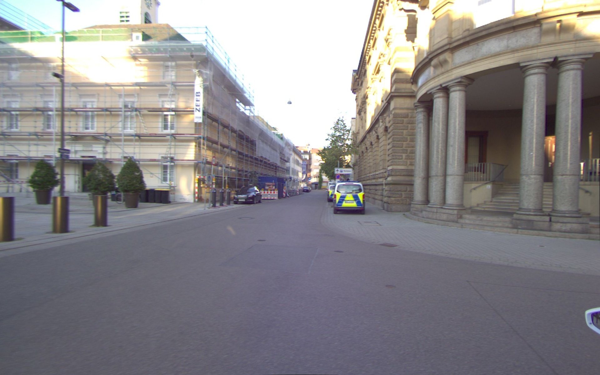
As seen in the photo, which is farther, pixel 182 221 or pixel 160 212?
pixel 160 212

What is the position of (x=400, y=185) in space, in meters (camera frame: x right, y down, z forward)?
(6.34, -0.25, 19.88)

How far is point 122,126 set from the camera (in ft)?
86.4

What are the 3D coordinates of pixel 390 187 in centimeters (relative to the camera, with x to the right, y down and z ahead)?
(570, -15, 1994)

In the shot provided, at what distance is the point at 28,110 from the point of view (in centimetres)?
2679

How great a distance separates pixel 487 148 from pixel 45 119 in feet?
116

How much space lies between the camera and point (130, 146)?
26114 mm

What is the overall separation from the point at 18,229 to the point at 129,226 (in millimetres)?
2721

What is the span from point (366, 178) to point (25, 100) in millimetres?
31914

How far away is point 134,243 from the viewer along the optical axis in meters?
7.21

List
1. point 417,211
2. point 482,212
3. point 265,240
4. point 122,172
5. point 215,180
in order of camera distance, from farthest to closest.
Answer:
point 215,180 > point 122,172 > point 417,211 > point 482,212 > point 265,240

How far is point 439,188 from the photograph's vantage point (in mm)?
14009

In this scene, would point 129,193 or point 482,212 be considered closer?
point 482,212

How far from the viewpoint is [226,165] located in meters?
31.8

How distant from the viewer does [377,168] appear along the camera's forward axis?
83.7ft

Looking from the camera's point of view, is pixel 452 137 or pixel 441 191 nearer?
pixel 452 137

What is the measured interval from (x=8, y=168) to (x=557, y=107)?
38951 mm

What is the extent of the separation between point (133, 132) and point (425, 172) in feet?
73.5

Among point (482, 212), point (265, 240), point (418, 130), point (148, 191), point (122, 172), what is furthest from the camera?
point (148, 191)

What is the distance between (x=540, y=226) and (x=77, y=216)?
57.9 feet

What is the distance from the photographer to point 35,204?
19.0 meters

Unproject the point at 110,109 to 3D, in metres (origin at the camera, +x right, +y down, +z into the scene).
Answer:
(-16.21, -6.51, 26.05)

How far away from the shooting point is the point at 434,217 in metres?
13.5
